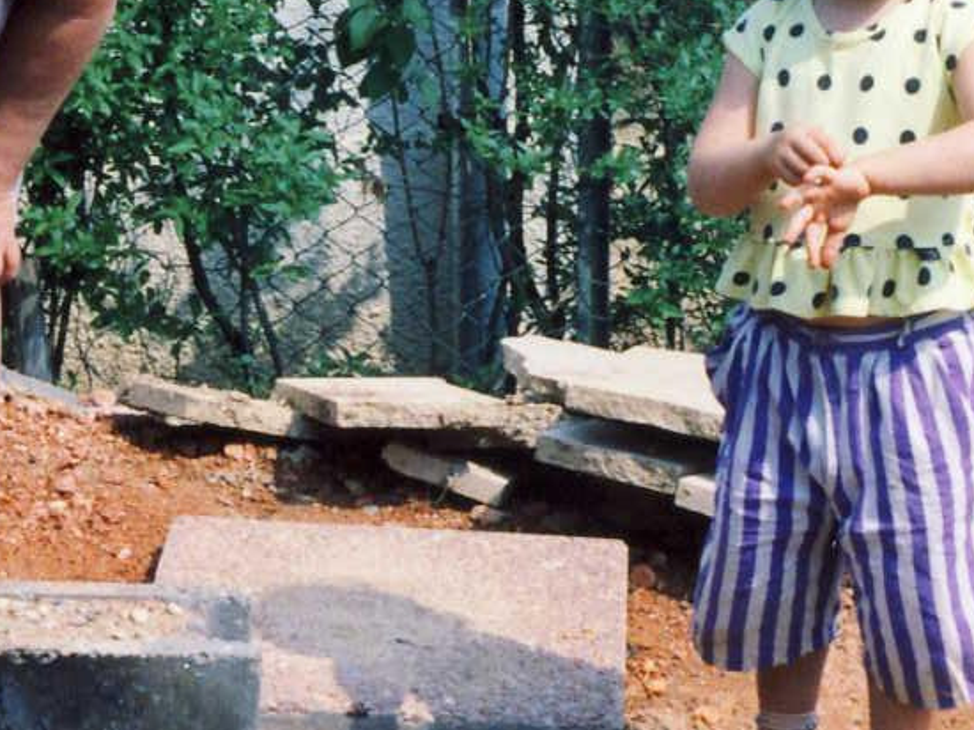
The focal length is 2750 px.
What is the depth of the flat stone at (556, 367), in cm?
540.6
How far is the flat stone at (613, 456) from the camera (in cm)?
520.7
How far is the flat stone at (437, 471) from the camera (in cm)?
547.7
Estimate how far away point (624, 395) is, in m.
5.199
